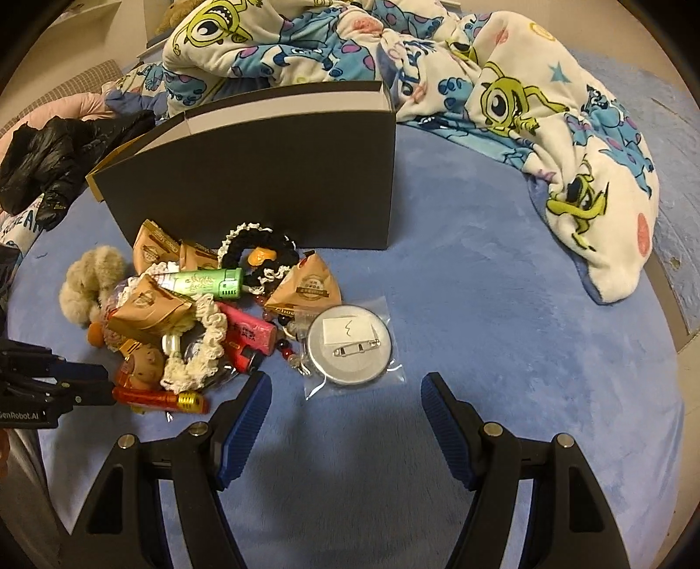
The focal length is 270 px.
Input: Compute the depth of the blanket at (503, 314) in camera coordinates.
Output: 0.18 m.
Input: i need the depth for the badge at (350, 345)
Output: 0.17 m.
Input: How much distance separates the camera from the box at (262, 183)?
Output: 0.18 m.
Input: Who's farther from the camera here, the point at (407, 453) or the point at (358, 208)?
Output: The point at (358, 208).
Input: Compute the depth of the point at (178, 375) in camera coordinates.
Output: 0.15 m.
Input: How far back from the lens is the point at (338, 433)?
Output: 0.14 m.
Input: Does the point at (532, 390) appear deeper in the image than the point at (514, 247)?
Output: Nope.
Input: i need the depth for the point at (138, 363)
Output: 0.14 m.
